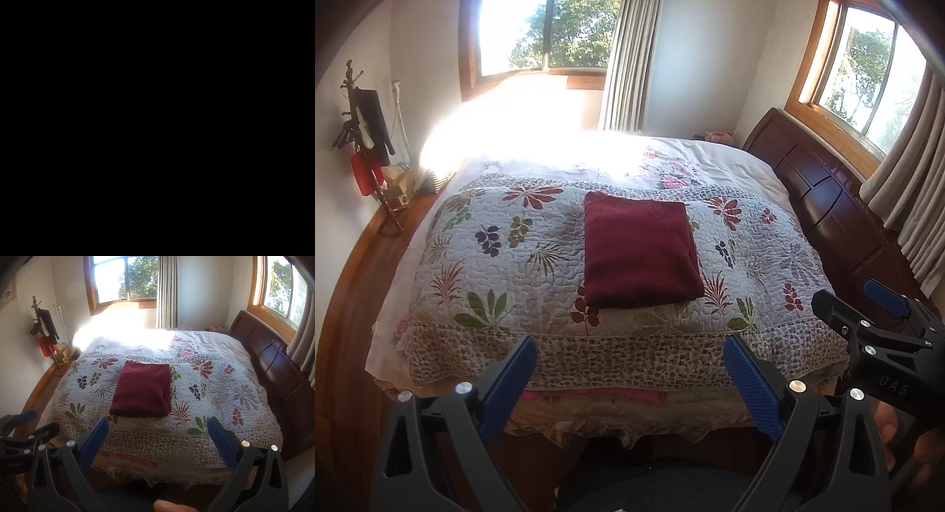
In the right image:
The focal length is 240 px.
[request] Quick one: depth of the dark wooden headboard at 827,205?
[A] 935 millimetres
[B] 3367 millimetres
[C] 1774 millimetres
[reply] [A] 935 millimetres
[request] Guess how far the spot at pixel 642,94 is from the lens.
[A] 3797 millimetres
[B] 1606 millimetres
[C] 2469 millimetres
[D] 1044 millimetres
[reply] [B] 1606 millimetres
[request] Can you tell me which is farther away, the spot at pixel 783,97 or the spot at pixel 749,94?
[A] the spot at pixel 749,94
[B] the spot at pixel 783,97
[reply] [A] the spot at pixel 749,94
[request] Tell me by how much the spot at pixel 655,80 is farther from the camera than the spot at pixel 768,177.
[A] 115 millimetres
[B] 219 millimetres
[C] 415 millimetres
[reply] [C] 415 millimetres
[request] Let me check the distance from the spot at pixel 642,94 to the dark wooden headboard at 827,205.
[A] 982 millimetres
[B] 1592 millimetres
[reply] [B] 1592 millimetres
[request] How far from the camera would you say the spot at pixel 692,451 is?
[A] 1223 millimetres
[B] 843 millimetres
[reply] [B] 843 millimetres
[request] For this image, determine the depth of the spot at pixel 547,452.
[A] 740 millimetres
[B] 1483 millimetres
[reply] [A] 740 millimetres
